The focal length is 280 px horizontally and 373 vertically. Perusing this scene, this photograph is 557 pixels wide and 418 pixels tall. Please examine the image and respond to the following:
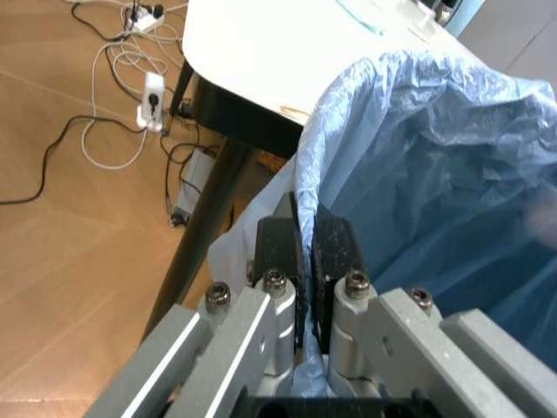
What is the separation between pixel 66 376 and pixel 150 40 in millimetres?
1221

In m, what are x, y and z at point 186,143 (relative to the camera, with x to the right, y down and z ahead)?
(-0.405, -0.226, 1.246)

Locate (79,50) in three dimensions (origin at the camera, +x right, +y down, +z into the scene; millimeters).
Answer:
(-846, -513, 1183)

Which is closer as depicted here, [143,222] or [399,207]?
[399,207]

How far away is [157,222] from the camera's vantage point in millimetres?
1012

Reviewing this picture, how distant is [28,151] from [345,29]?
40.59 inches

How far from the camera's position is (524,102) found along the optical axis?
169mm

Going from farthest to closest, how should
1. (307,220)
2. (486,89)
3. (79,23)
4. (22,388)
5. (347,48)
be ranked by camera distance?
1. (79,23)
2. (22,388)
3. (347,48)
4. (486,89)
5. (307,220)

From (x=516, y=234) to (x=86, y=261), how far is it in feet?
3.256

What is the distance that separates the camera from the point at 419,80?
0.544ft

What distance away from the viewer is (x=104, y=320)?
0.799 meters

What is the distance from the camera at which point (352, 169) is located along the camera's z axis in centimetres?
18.5

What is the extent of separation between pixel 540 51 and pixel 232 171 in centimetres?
203.8

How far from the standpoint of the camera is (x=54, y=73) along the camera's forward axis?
3.525 ft

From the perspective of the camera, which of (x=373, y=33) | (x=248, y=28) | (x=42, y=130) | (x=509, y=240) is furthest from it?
(x=42, y=130)

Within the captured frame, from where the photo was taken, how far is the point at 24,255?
2.541 feet

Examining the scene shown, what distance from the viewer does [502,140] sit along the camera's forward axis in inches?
7.01

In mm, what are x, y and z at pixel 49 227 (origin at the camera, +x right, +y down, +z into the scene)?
(-687, 37, 833)

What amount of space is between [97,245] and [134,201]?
0.566ft

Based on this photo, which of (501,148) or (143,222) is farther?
(143,222)

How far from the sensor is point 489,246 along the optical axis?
0.205 meters

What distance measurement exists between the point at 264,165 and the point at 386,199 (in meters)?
1.048

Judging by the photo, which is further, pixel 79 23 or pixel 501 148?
pixel 79 23
